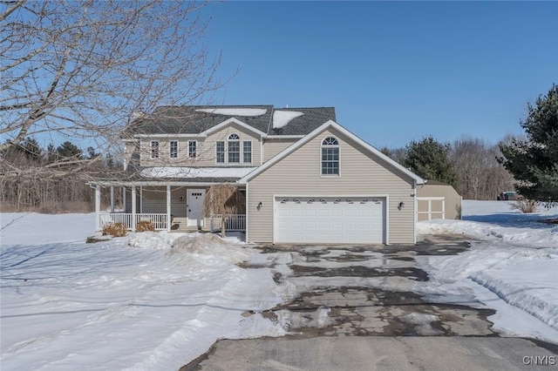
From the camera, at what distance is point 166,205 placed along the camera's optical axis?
21609 millimetres

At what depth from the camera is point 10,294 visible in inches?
340

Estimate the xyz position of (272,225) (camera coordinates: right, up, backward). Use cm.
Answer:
(-29, -175, -1794)

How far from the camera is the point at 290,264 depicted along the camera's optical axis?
12773 millimetres

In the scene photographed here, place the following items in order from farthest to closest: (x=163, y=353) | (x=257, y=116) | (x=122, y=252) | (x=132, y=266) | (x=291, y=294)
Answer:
(x=257, y=116) → (x=122, y=252) → (x=132, y=266) → (x=291, y=294) → (x=163, y=353)

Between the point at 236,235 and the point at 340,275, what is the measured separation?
945cm

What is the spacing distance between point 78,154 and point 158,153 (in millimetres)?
1174

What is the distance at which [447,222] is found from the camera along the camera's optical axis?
922 inches

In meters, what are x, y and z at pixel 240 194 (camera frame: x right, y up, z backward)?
(-1.88, -0.44, -19.66)

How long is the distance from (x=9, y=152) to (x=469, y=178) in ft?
216

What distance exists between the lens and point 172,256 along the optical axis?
43.9ft

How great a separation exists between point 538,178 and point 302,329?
18627 millimetres

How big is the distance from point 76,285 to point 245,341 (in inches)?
221

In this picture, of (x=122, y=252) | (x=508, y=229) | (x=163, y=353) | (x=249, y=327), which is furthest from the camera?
(x=508, y=229)

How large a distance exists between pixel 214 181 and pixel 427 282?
1262 cm

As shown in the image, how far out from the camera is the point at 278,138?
22.5 meters

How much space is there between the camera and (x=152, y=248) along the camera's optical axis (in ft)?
53.1

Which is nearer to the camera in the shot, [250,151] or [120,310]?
[120,310]

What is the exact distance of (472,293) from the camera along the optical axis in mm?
8609

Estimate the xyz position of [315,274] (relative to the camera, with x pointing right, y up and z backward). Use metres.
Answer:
(0.99, -2.43, -11.06)

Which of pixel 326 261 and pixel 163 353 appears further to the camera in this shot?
pixel 326 261

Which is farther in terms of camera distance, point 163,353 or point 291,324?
point 291,324

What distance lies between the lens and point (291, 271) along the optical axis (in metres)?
11.6
